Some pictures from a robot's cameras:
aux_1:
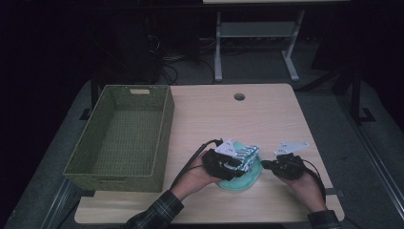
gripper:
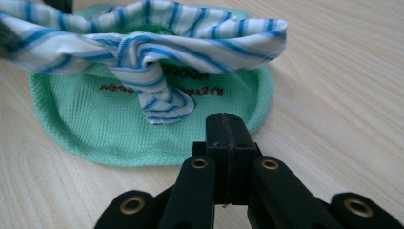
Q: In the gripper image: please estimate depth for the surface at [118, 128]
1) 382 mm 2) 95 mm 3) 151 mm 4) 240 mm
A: 3
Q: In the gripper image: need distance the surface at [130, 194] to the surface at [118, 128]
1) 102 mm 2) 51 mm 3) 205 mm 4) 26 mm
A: 1
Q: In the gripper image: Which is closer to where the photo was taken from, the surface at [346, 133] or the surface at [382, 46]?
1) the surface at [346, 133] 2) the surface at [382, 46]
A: 1
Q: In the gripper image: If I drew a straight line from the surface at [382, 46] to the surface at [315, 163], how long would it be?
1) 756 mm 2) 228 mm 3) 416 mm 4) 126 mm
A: 4
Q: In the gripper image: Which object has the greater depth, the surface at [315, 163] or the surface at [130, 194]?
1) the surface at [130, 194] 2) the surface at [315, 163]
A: 2
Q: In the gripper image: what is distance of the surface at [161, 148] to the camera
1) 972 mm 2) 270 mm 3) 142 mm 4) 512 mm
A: 3
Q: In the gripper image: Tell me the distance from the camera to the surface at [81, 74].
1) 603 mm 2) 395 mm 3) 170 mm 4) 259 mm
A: 3
